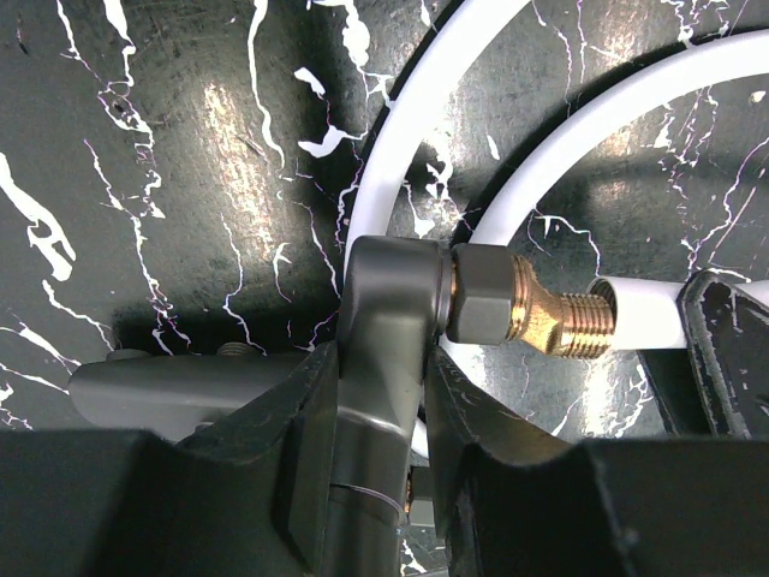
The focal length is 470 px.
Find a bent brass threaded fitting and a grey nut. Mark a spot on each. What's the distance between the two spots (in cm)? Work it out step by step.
Bent brass threaded fitting: pixel (567, 325), depth ≈ 13.2 cm
Grey nut: pixel (478, 319), depth ≈ 12.5 cm
Gap across the image ≈ 2.7 cm
Depth gap = 13.2 − 12.5 = 0.7 cm
Total distance = √(gap across the image² + depth gap²) = √(2.7² + 0.7²) = 2.8 cm
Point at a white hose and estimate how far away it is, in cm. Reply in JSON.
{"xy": [476, 23], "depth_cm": 14.0}
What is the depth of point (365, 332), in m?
0.127
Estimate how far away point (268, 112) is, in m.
0.157
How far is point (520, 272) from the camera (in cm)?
12.8
